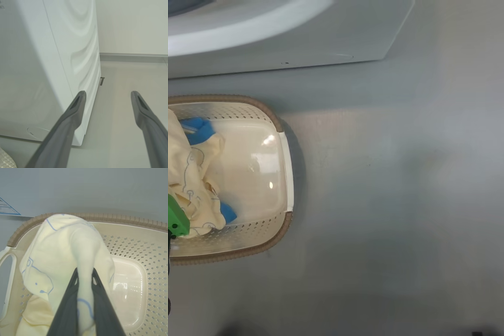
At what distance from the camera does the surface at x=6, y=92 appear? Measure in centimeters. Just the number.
27.4
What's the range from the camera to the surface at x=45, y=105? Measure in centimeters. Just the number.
27.6
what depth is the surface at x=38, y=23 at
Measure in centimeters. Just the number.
18.4
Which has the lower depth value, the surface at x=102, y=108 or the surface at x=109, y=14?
surface at x=102, y=108
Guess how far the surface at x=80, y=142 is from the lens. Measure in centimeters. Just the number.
39.1
